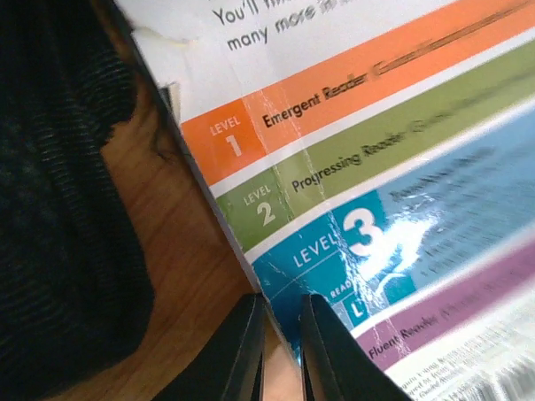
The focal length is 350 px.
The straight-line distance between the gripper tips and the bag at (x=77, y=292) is 51 mm.
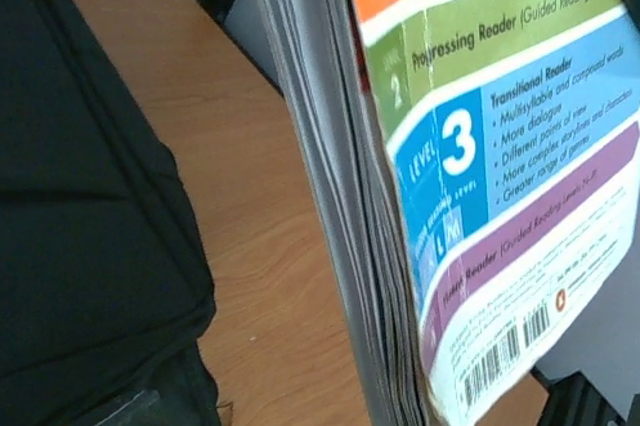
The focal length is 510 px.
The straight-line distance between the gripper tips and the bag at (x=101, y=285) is 234 mm.
